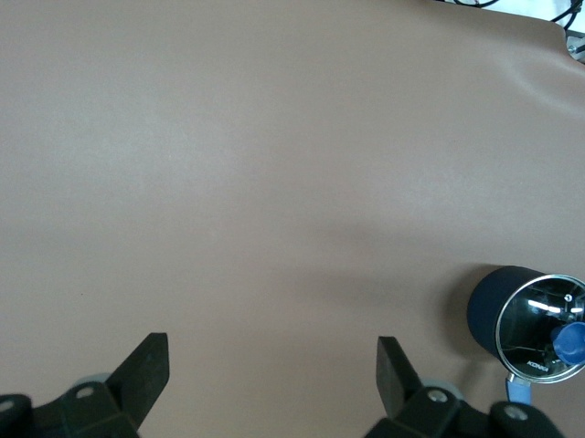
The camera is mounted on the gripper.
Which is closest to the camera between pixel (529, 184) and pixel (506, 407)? pixel (506, 407)
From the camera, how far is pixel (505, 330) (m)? 0.578
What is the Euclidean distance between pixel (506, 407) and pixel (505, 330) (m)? 0.571
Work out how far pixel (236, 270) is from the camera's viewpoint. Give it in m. 0.568
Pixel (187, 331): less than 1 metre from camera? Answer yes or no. Yes.
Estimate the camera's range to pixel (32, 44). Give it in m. 0.511
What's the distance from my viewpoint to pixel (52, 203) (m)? 0.534
